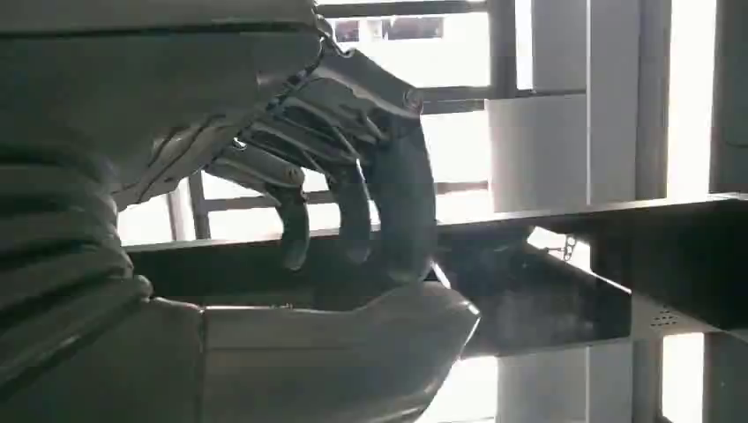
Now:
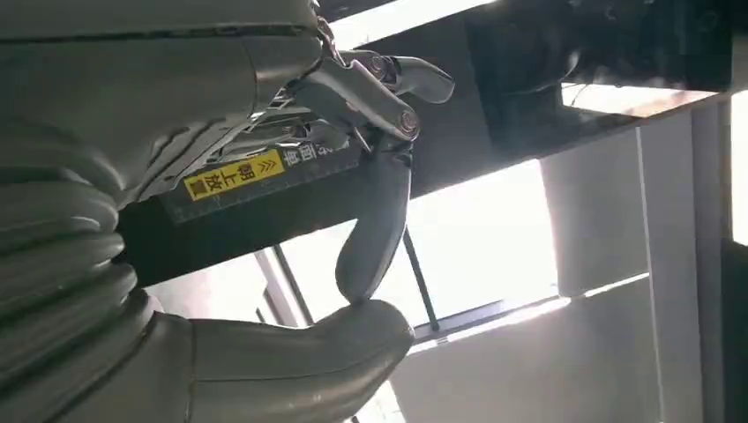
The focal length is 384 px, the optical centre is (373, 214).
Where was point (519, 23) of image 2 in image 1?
[462, 249]
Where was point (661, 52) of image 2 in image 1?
[576, 296]
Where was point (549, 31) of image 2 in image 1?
[485, 261]
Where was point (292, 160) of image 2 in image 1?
hidden
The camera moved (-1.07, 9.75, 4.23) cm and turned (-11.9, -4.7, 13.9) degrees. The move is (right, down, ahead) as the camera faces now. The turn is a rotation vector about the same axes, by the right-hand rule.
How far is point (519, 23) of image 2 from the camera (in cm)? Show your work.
In image 1: (462, 249)
Lens distortion: small
Without the rotation = (462, 249) rotated by (11.9, 4.7, -13.9) degrees = (493, 142)
Disparity in y = 142 - 23 = 119 px
Pixels from centre = 142 - 214 = -72 px
Depth = (focal length × move down - pixels from centre × move ahead) / disparity = (384 × 9.75 - (-72) × 4.23) / 119 = (3744 - (-304.56)) / 119 = 4048.56 / 119 = 34.0 cm
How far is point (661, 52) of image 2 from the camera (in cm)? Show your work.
In image 1: (576, 296)
Lens distortion: small
Without the rotation = (576, 296) rotated by (11.9, 4.7, -13.9) degrees = (621, 161)
Disparity in y = 161 - 52 = 109 px
Pixels from centre = 161 - 214 = -53 px
Depth = (focal length × move down - pixels from centre × move ahead) / disparity = (384 × 9.75 - (-53) × 4.23) / 109 = (3744 - (-224.19)) / 109 = 3968.19 / 109 = 36.4 cm
